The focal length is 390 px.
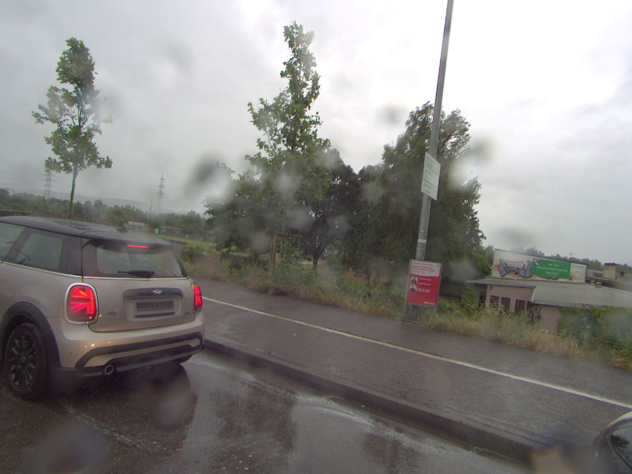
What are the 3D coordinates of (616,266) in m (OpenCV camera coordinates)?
(39.95, 3.86, 52.95)

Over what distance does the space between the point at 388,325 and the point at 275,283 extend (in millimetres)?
3366

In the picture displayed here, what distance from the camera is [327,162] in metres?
10.5

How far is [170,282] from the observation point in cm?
380

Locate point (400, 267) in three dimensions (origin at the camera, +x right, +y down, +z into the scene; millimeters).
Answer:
(7087, 2448, 32863)

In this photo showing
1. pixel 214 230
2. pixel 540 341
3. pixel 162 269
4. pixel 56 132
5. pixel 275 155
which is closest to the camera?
pixel 162 269

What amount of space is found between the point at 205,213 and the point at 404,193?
22294 mm

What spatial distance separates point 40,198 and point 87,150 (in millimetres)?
6920

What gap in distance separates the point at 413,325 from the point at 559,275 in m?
49.7

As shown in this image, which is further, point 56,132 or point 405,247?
point 405,247

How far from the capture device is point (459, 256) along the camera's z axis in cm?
4788

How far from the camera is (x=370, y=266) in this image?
35.9 metres

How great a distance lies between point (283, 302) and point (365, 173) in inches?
1268

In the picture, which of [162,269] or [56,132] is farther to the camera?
[56,132]

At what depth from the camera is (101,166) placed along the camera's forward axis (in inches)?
657

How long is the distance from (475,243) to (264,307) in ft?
163

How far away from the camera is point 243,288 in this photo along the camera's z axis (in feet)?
32.2

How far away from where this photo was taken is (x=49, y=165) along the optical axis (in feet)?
56.1

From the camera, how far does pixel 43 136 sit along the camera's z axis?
799 inches

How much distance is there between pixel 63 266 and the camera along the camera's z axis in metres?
3.16

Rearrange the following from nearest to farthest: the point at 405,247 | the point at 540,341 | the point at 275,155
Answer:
1. the point at 540,341
2. the point at 275,155
3. the point at 405,247

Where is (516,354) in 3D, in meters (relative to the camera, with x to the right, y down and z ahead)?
(3.32, 1.87, 6.51)

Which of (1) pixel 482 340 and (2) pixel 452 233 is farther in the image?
(2) pixel 452 233
